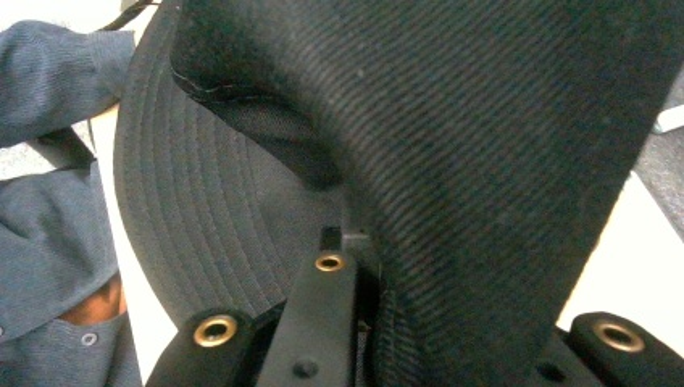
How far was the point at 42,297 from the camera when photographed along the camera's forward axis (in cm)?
36.3

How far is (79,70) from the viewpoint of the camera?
38.4 cm

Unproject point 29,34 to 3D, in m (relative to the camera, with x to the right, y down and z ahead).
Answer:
(-0.333, -0.170, 0.373)

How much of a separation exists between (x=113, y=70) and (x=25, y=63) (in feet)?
0.278

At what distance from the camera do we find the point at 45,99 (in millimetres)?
388

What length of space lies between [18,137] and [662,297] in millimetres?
743

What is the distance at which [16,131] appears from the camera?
405mm

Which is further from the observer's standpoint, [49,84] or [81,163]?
[81,163]

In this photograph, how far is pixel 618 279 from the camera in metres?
0.371

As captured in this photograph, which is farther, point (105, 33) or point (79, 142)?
point (79, 142)

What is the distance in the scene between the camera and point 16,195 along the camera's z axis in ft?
1.385

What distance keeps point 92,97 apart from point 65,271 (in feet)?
0.659

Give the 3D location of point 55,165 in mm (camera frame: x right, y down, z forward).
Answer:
(-486, -47, 591)

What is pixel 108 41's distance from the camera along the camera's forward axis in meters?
0.384

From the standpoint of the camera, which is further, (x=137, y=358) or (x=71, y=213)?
(x=71, y=213)

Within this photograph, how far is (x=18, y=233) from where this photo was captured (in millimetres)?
388

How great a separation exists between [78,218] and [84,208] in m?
0.014

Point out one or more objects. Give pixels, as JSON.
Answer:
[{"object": "stitched brim", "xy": [202, 216]}, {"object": "dark crown cloth", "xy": [483, 121]}]
